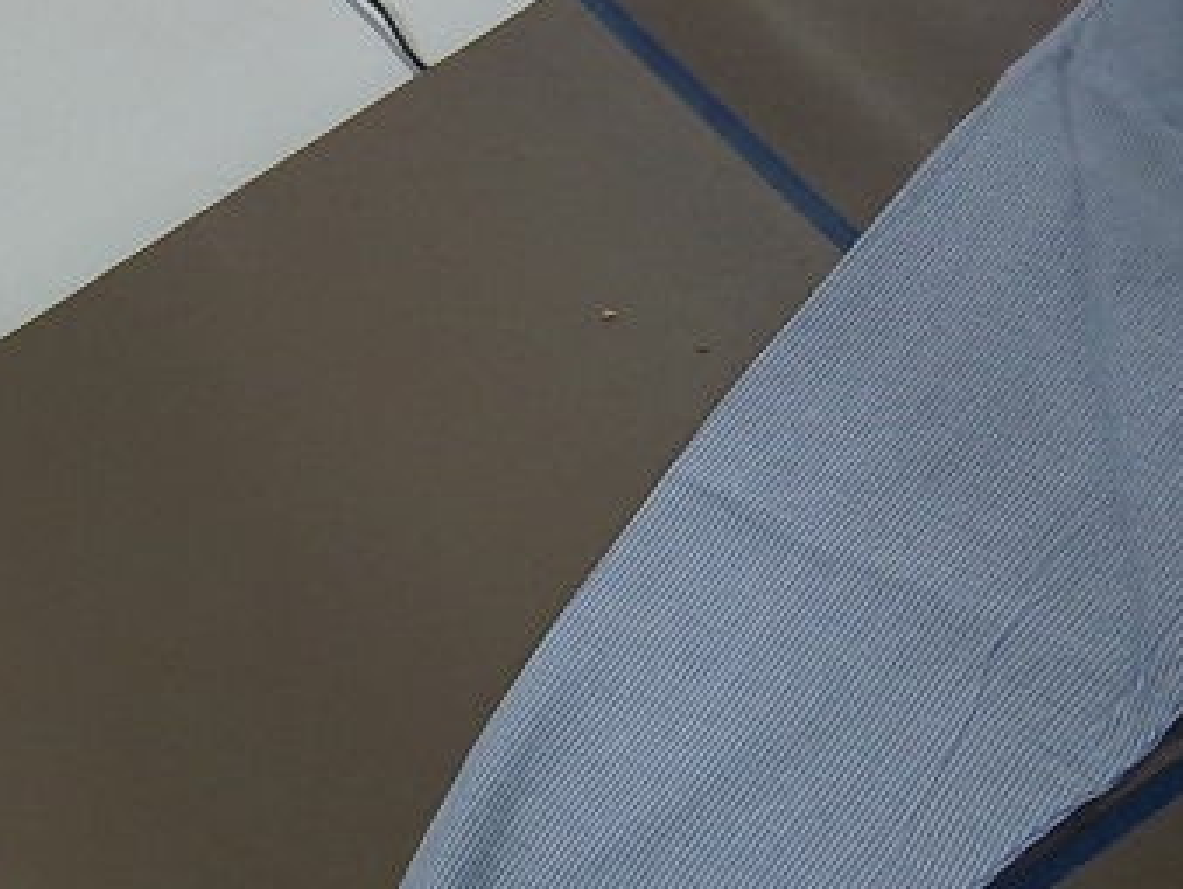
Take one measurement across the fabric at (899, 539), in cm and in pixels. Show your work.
Real span ≈ 18.5 cm
Edges: (747, 383), (1122, 770)
Span in pixels = √((1122 − 747)² + (770 − 383)²) = 539 px
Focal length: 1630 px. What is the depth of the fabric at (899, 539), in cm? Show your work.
Distance from the camera = focal length × real span ÷ span in pixels = 1630 × 18.5 ÷ 539 = 55.9 cm
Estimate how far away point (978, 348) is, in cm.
58.3
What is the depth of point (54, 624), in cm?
60.6
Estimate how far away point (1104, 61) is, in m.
0.620
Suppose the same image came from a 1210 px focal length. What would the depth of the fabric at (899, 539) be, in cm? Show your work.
Distance from the camera = focal length × real span ÷ span in pixels = 1210 × 18.5 ÷ 539 = 41.5 cm
